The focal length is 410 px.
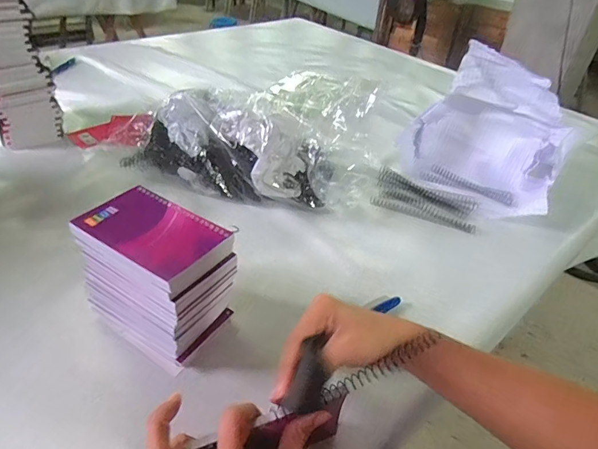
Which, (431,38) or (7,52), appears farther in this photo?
(431,38)

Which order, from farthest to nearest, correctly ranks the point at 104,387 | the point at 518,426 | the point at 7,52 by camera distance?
the point at 7,52 > the point at 104,387 > the point at 518,426

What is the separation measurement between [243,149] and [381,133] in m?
0.336

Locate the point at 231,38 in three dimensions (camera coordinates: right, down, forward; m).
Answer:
(-0.200, -0.549, 1.206)

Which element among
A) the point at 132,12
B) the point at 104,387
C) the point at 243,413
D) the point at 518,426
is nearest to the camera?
the point at 243,413

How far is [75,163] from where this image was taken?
2.213ft

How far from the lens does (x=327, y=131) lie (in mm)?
634

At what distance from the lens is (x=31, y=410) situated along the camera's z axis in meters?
0.375

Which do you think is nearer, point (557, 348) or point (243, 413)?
point (243, 413)

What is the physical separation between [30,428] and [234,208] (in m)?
0.356

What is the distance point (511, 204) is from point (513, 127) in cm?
14.0

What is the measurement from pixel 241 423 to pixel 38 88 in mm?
655

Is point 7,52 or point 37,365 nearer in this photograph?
point 37,365

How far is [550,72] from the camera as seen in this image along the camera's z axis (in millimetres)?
1530

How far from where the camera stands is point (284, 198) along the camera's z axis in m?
0.585

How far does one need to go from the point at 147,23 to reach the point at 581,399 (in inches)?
99.78

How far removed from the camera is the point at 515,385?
0.341 metres

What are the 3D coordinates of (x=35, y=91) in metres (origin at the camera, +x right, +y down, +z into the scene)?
(-0.432, -0.218, 0.671)

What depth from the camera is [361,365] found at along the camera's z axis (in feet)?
1.069

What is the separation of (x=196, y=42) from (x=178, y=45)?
0.053 m

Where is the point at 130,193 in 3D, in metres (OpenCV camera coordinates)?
(-0.172, -0.032, 0.418)

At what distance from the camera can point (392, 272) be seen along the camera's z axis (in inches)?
21.05

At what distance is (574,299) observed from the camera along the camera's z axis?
1.533 meters
